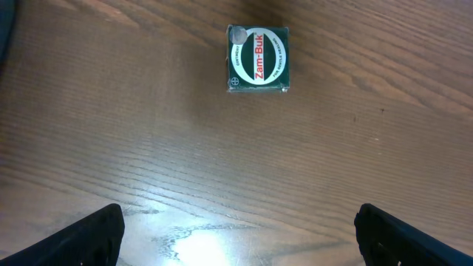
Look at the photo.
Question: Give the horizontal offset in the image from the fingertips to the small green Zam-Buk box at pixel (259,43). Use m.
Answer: right by 0.021 m

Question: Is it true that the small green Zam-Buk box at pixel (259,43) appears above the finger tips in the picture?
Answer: yes

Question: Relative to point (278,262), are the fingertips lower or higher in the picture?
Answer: higher

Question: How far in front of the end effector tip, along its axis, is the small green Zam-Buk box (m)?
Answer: 0.183 m

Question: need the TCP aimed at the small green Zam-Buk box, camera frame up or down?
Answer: up

